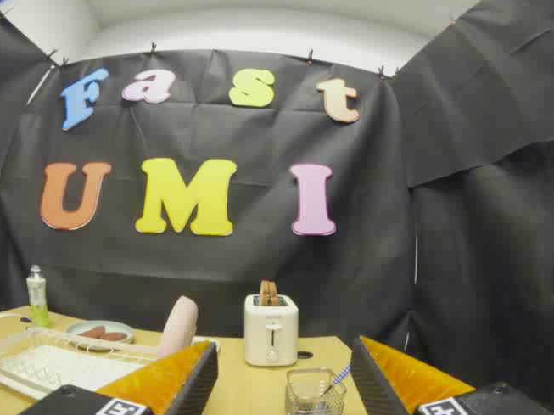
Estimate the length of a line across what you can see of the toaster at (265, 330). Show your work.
True span ≈ 11.6 cm
Opposite edges: (244, 330), (297, 330)
Span in the image = 297 − 244 = 53 px
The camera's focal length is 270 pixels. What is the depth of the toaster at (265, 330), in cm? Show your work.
Depth = focal length × true span / span in the image = 270 × 11.6 / 53 = 59.1 cm
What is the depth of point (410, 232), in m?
1.012
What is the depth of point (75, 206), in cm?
76.9
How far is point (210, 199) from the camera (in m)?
0.898
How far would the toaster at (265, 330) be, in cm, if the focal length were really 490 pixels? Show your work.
Depth = focal length × true span / span in the image = 490 × 11.6 / 53 = 107.2 cm
